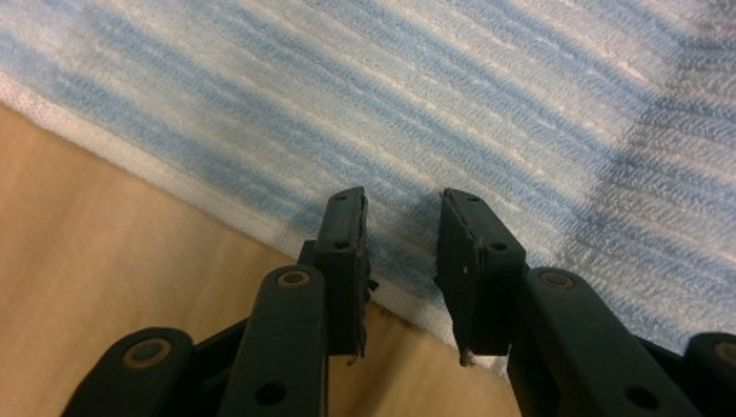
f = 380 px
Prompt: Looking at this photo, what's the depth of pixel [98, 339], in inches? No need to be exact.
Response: approximately 5 in

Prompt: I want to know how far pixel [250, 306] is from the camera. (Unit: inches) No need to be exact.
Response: approximately 5 in

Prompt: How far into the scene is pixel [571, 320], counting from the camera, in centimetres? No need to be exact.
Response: approximately 6 cm

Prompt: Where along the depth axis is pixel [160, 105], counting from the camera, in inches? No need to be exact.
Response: approximately 4 in

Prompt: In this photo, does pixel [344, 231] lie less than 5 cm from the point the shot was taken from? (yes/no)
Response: no

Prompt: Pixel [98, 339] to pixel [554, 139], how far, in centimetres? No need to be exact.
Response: approximately 15 cm

